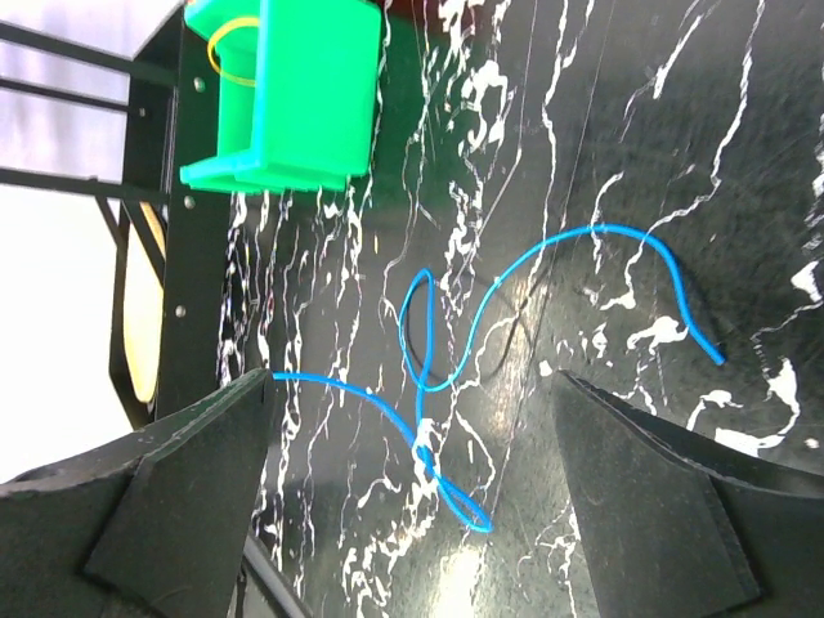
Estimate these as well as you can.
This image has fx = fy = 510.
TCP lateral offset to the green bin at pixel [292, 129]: left by 7 centimeters
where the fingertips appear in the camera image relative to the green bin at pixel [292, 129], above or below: below
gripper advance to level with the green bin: 18 centimeters
